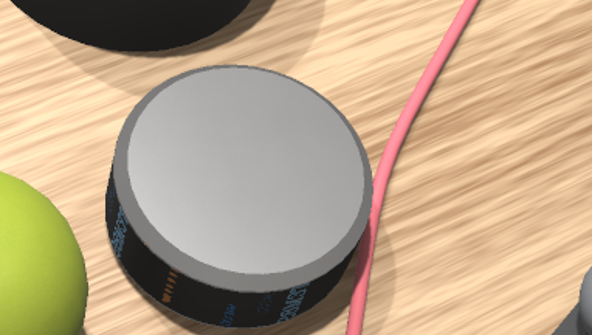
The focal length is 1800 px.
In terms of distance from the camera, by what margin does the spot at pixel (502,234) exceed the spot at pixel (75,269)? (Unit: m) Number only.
0.100
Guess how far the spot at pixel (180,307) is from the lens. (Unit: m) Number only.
0.577
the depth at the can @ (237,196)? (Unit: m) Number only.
0.572
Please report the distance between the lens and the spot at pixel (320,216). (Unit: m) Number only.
0.574
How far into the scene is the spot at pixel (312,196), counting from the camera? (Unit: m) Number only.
0.577
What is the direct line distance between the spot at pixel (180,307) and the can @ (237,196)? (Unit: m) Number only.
0.041
